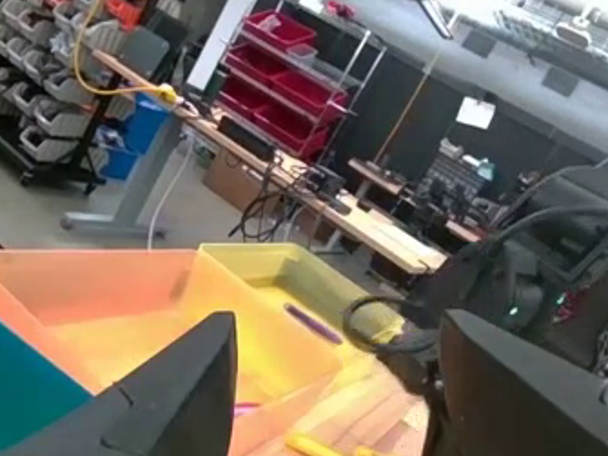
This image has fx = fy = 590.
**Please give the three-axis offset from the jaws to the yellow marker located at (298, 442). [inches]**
0.2 in left; 10.4 in down; 11.8 in forward

